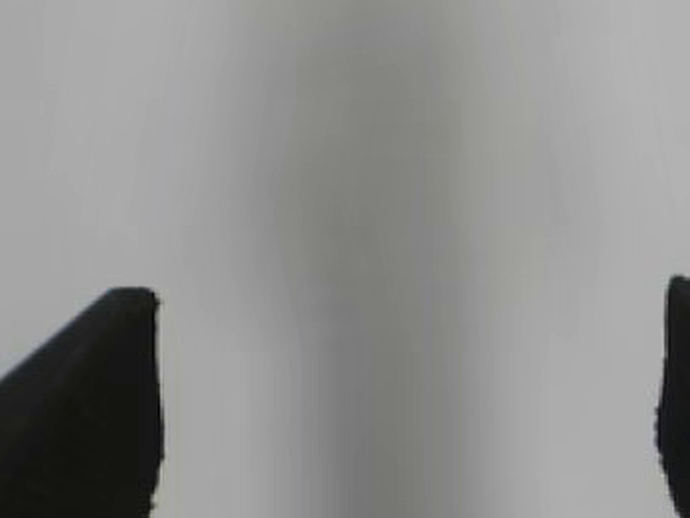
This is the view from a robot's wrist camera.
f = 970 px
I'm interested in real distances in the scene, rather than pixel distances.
Prompt: Could you work out the distance between point 661,34 and point 362,101?
Response: 108 millimeters

Prompt: Please report the distance between the lens and point 331,99.
Response: 325 millimeters

Prompt: Camera-wise, point 135,394 or point 661,34, which is closer?
Response: point 135,394

Prompt: Depth estimate for point 568,404, please.
Response: 328 millimeters

Prompt: From the camera, how far is point 317,115?
Response: 325 millimeters

Prompt: Is distance camera to point 362,101 smaller than 170 millimeters?
Response: no

Prompt: How much distance separates the camera from point 34,240?
Response: 323 millimeters

